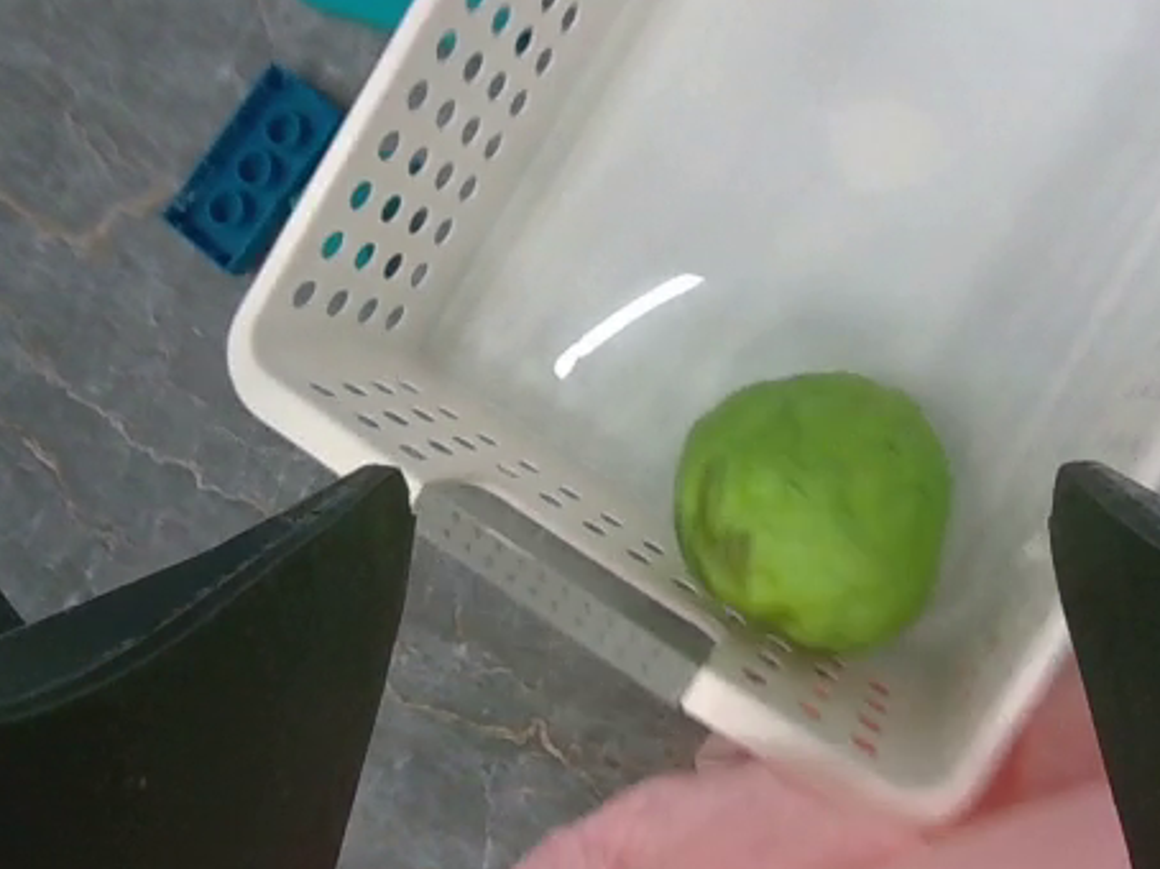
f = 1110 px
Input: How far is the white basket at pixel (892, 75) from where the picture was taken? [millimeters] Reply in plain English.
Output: The white basket at pixel (892, 75) lies at roughly 332 millimeters from the camera.
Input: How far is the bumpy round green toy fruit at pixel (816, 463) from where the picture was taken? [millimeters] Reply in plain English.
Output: The bumpy round green toy fruit at pixel (816, 463) lies at roughly 262 millimeters from the camera.
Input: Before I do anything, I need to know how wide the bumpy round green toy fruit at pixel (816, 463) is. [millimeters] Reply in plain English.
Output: Edge to edge, the bumpy round green toy fruit at pixel (816, 463) spans 67 millimeters.
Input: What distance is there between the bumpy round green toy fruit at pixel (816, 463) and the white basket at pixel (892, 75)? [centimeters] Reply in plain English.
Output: From the bumpy round green toy fruit at pixel (816, 463) to the white basket at pixel (892, 75) it is 13.3 centimeters.
